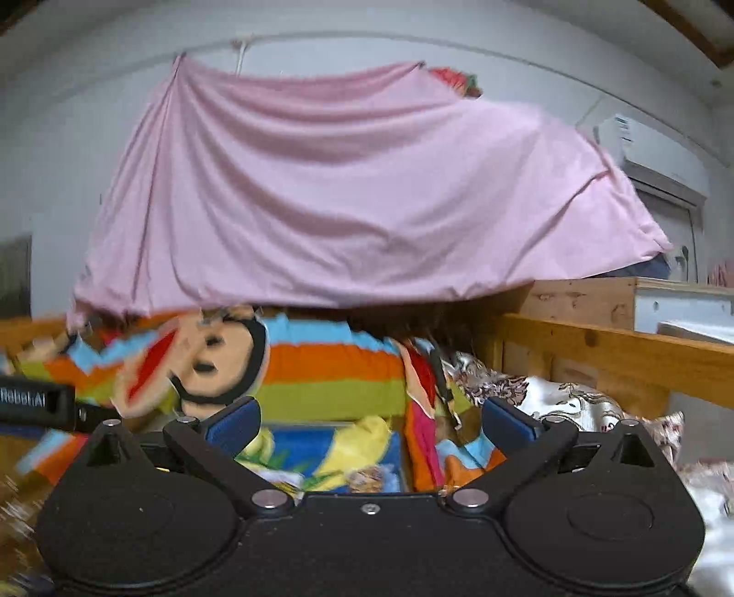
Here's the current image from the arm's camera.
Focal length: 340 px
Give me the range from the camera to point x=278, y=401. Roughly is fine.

515 millimeters

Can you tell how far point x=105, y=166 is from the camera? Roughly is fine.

918 millimeters

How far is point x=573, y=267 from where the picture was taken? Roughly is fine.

568 millimeters

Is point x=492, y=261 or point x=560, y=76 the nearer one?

point x=492, y=261

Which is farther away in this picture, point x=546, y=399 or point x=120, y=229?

point x=120, y=229

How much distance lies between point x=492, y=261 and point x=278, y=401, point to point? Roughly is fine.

461 millimeters

